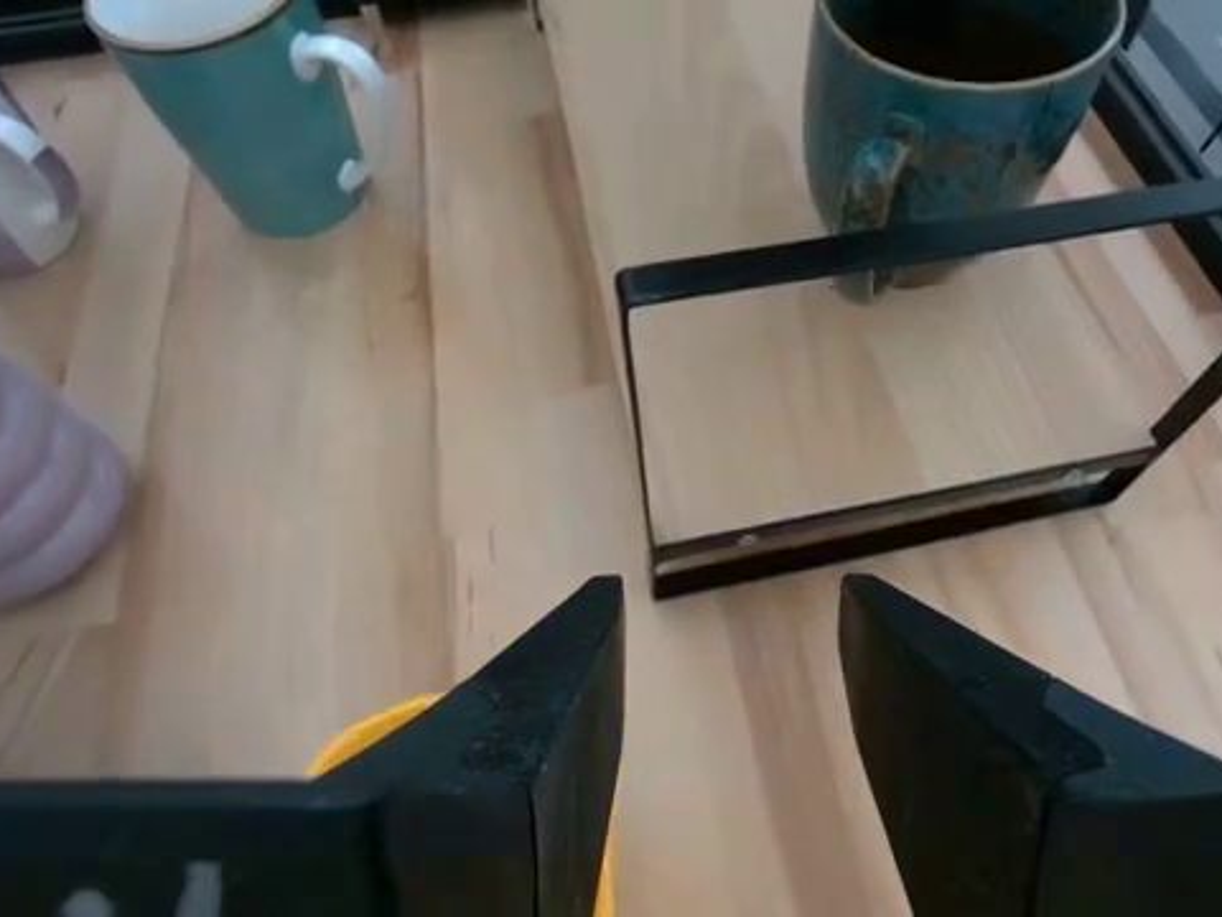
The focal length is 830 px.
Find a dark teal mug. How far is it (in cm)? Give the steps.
Position in the image: (1001, 105)
Edges: (805, 115), (1083, 115)
Span in pixels = 1083 - 805 = 278 px
Actual span ≈ 9.1 cm
Depth = focal length * actual span / span in pixels = 830 * 9.1 / 278 = 27.2 cm
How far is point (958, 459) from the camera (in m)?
0.32
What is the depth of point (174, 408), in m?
0.40
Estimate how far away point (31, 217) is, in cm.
41.9
